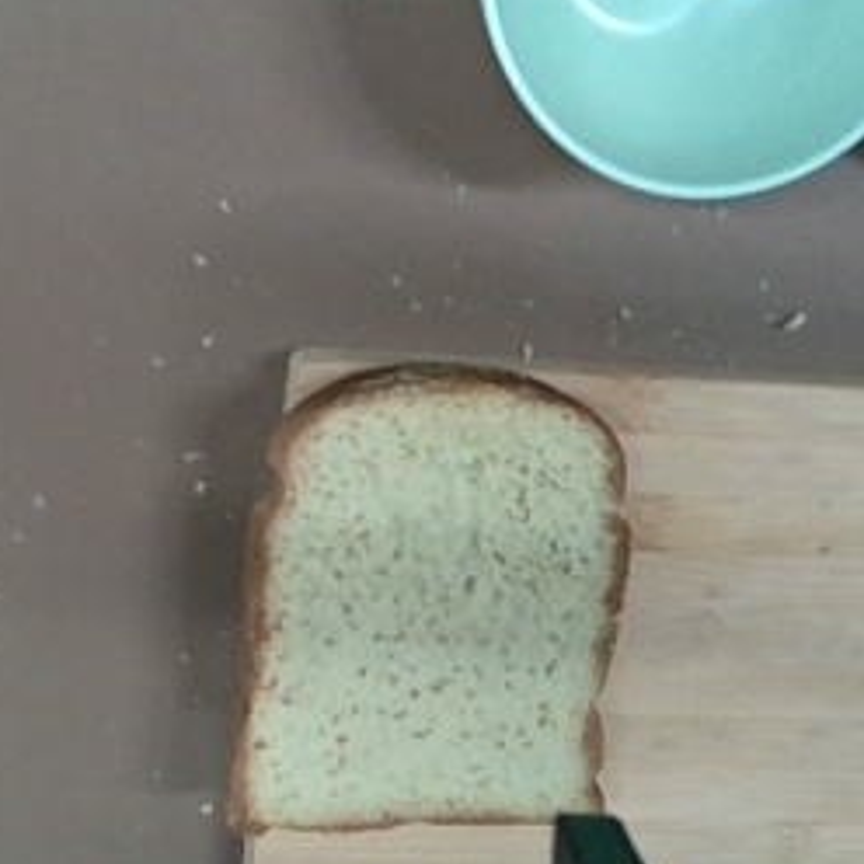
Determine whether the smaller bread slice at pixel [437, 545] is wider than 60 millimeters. yes
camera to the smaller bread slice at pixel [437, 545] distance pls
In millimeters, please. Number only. 380
